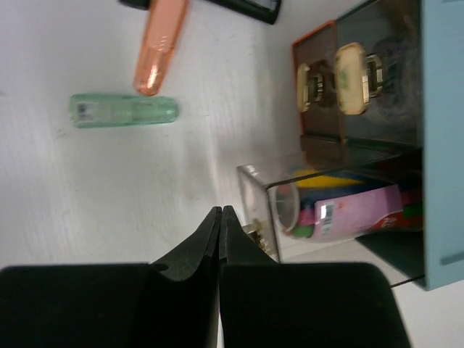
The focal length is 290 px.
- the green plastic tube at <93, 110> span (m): 0.09
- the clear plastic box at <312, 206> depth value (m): 0.16
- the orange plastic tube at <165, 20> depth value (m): 0.22
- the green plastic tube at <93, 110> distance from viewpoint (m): 0.23
